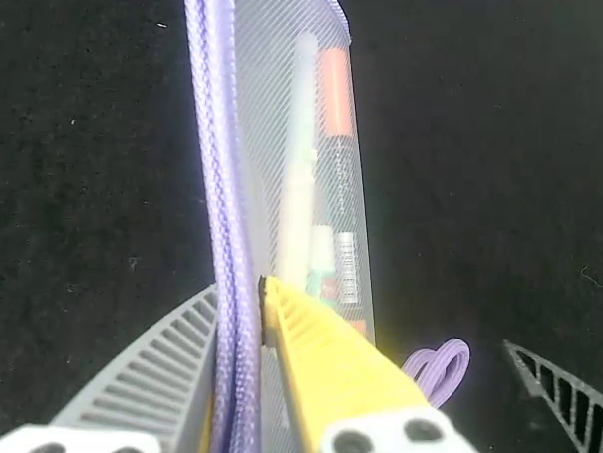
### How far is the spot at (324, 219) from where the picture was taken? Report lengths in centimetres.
Maybe 20.2 centimetres.

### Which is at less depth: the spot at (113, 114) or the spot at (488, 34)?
the spot at (113, 114)

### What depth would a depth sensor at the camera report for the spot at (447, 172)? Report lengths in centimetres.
It's about 24.1 centimetres away.

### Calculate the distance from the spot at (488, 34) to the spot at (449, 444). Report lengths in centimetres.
Best guess: 25.7 centimetres.

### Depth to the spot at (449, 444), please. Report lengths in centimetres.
The depth is 7.1 centimetres.

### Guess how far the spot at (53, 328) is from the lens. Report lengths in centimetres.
Maybe 17.7 centimetres.

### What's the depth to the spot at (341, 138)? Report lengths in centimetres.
The depth is 21.0 centimetres.

